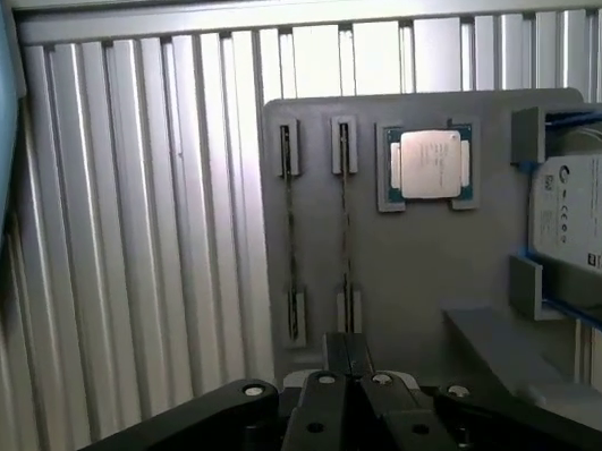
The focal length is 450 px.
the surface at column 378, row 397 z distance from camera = 0.103 meters
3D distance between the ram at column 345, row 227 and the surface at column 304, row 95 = 0.092 meters
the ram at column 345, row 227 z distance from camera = 0.297 meters
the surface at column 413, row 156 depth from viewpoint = 0.277 meters
